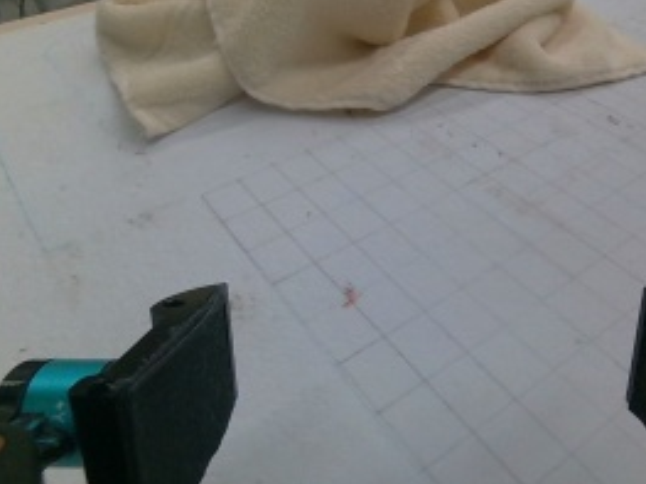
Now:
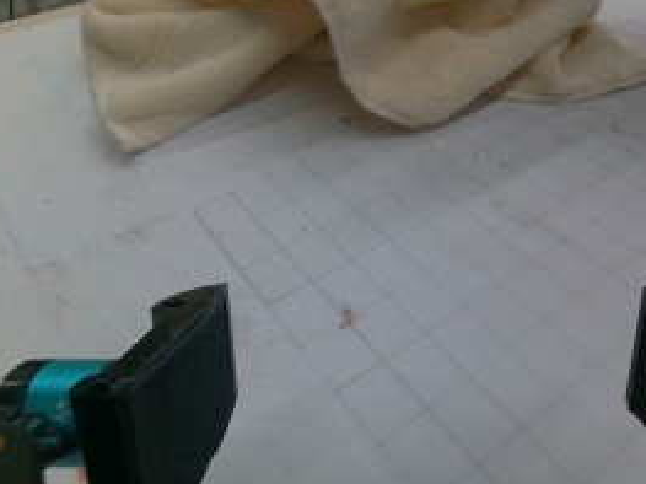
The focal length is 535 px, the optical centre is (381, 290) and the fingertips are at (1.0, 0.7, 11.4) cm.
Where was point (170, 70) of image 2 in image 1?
[185, 56]
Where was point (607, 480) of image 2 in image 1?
[599, 447]
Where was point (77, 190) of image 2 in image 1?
[91, 177]
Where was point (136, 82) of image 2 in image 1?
[153, 70]
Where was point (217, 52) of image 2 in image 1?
[229, 41]
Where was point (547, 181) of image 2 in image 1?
[545, 169]
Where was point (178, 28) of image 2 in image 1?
[190, 13]
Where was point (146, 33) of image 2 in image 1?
[159, 20]
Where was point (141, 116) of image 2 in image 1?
[162, 103]
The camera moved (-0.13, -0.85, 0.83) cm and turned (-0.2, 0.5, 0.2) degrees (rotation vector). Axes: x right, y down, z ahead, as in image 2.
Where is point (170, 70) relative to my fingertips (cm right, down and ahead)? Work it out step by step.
Match in image 1: (185, 56)
Lens distortion: small, but the shift is too small to rely on once the turn is undone
Depth ~ 29.0 cm
Right of the camera = (x - centre x) * depth / focal length = (170 - 381) * 29.0 / 535 = -11.4 cm
Down from the camera = (y - centre y) * depth / focal length = (70 - 290) * 29.0 / 535 = -11.9 cm
Offset = (right, down, depth) - fingertips = (-11.4, -11.9, 29.0) - (1.0, 0.7, 11.4) = (-12.4, -12.6, 17.6) cm
Between the fingers? no
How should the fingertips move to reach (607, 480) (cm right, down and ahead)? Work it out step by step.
Match in image 1: (599, 447)
Lens distortion: small
With the camera's turn undone = (599, 447) rotated by (0.2, -0.5, -0.2) degrees = (594, 444)
Disparity in y = 444 - 480 = -36 px
Pixels from centre = 444 - 290 = 154 px
Depth = (focal length * move down - pixels from centre * move ahead) / disparity = (535 * (-0.85) - 154 * 0.83) / (-36) = (-454.75 - 127.82) / (-36) = -582.57 / (-36) = 16.2 cm
Right of the camera = (x - centre x) * depth / focal length = (607 - 381) * 16.2 / 535 = 6.8 cm
Down from the camera = (y - centre y) * depth / focal length = (480 - 290) * 16.2 / 535 = 5.8 cm
Offset = (right, down, depth) - fingertips = (6.8, 5.8, 16.2) - (1.0, 0.7, 11.4) = (5.8, 5.1, 4.8) cm
Between the fingers? no
